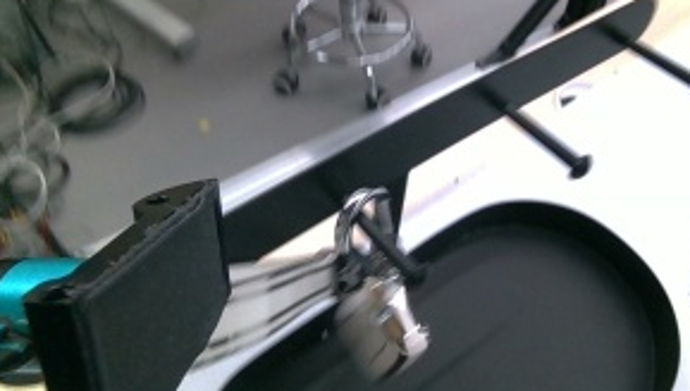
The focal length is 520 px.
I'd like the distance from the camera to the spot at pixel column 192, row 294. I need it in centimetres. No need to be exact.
That's 8 cm.
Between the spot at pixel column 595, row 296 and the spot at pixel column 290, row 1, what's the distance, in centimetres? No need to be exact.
~147 cm
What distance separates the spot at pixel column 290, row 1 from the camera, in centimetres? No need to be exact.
Somewhere near 159 cm.
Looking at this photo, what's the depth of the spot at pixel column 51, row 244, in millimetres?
About 1114 mm from the camera.
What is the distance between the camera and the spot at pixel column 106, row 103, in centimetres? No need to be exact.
Maybe 135 cm.
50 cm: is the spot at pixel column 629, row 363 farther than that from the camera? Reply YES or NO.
NO.
